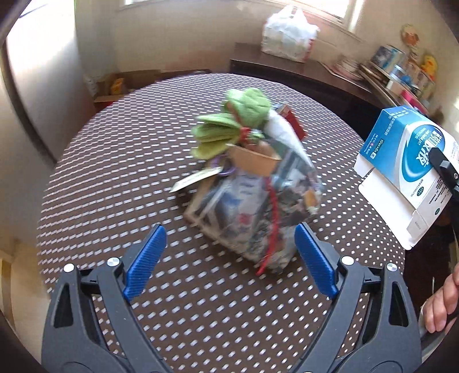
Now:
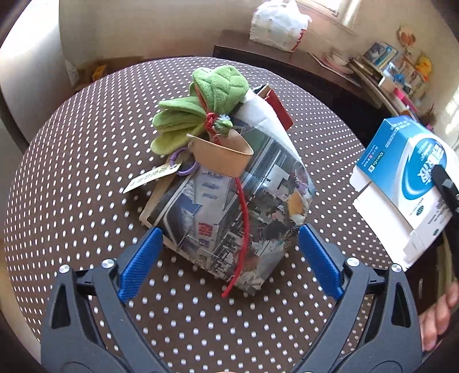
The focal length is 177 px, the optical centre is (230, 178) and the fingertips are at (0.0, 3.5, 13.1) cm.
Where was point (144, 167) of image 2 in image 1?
[187, 170]
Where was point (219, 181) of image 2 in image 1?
[253, 181]
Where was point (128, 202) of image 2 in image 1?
[176, 199]
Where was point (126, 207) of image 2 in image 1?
[173, 202]
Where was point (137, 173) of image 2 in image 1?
[180, 175]
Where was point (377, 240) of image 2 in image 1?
[382, 221]
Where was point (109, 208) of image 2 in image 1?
[156, 203]
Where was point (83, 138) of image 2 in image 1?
[125, 146]
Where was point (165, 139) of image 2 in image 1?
[205, 147]
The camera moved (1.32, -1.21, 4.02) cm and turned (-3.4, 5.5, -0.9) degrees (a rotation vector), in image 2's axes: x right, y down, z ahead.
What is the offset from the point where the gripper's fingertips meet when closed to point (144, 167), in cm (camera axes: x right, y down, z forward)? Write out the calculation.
Match in image 1: (187, 170)
Lens distortion: too large to triangulate
Depth ≈ 16.3 cm
Right of the camera ≈ -8.7 cm
Down from the camera ≈ -1.1 cm
Offset = (right, down, depth) - fingertips = (-8.7, -1.1, 16.3) - (0.0, 3.5, 13.1) = (-8.7, -4.6, 3.2) cm
Between the fingers? no
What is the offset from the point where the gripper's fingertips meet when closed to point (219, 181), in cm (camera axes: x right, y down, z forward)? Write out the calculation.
Match in image 1: (253, 181)
Lens distortion: small
Without the rotation = (253, 181) rotated by (3.4, -5.5, 0.9) degrees = (236, 171)
Disparity in x = 236 - 219 = 17 px
Pixels from centre = 236 - 230 = 6 px
Depth = (focal length × move right - pixels from centre × move ahead) / disparity = (177 × 1.32 - 6 × 4.02) / 17 = (233.64 - 24.12) / 17 = 209.52 / 17 = 12.3 cm
Right of the camera = (x - centre x) × depth / focal length = (219 - 230) × 12.3 / 177 = -0.8 cm
Down from the camera = (y - centre y) × depth / focal length = (181 - 178) × 12.3 / 177 = 0.2 cm
Offset = (right, down, depth) - fingertips = (-0.8, 0.2, 12.3) - (0.0, 3.5, 13.1) = (-0.8, -3.3, -0.8) cm
Between the fingers? no
